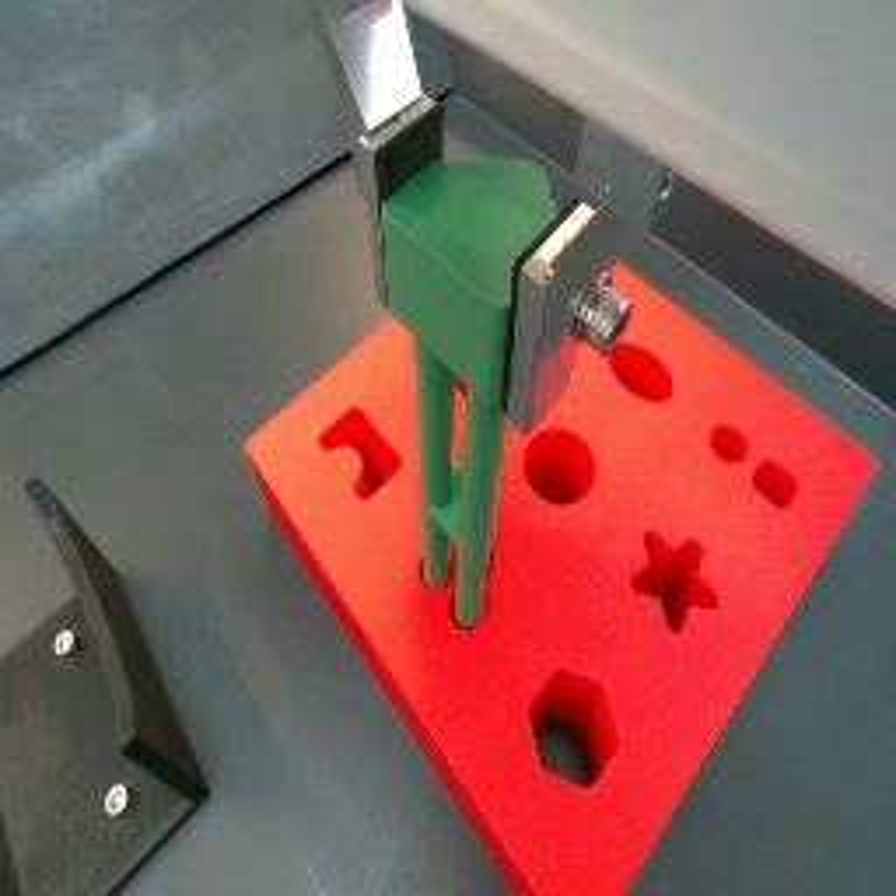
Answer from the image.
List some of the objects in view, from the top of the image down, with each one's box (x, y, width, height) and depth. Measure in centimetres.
red shape sorter block: [248, 270, 627, 626]; 25.3 cm
black metal bracket: [0, 480, 206, 416]; 25.6 cm

